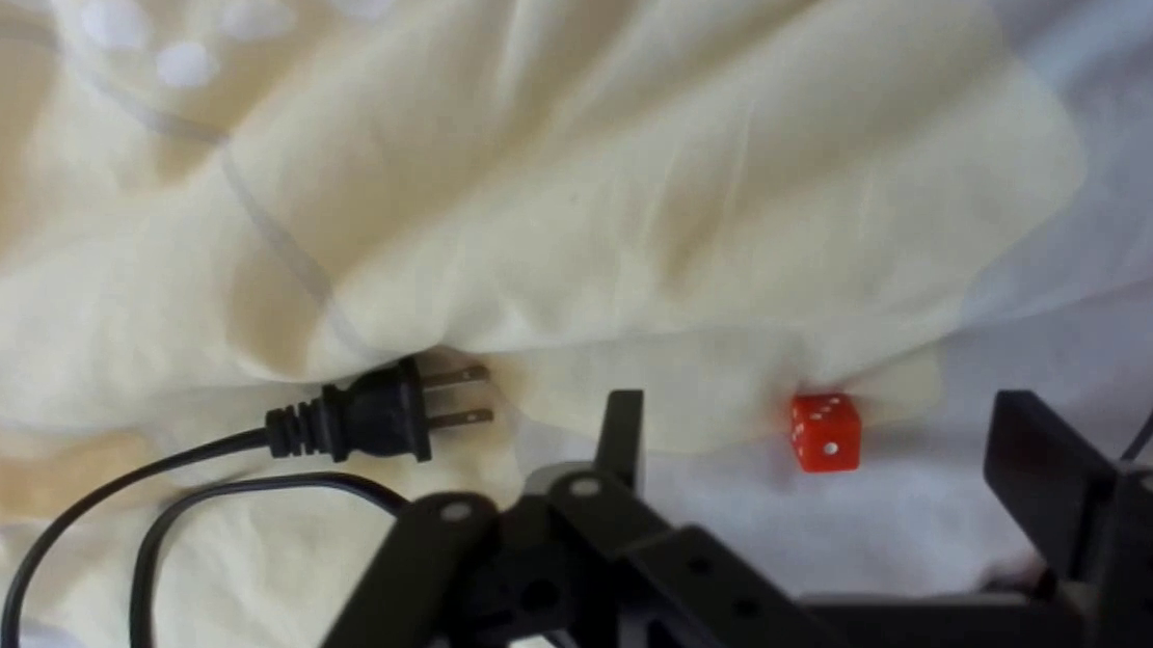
What gripper opening do I need for the die, in centimetres?
About 1.7cm across.
Depth of the die from the viewer, in centimetres?
Roughly 19.4cm from the viewpoint.
Give me the depth of the black plug. Give it in centimetres.
Close to 18.5cm.
